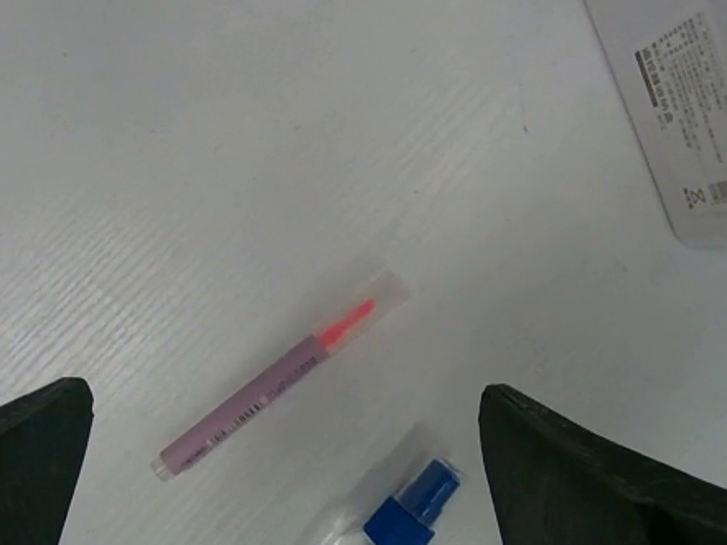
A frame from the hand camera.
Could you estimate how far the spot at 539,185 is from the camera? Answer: 26.7 centimeters
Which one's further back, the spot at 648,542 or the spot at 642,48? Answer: The spot at 642,48
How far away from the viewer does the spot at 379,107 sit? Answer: 26.1 centimeters
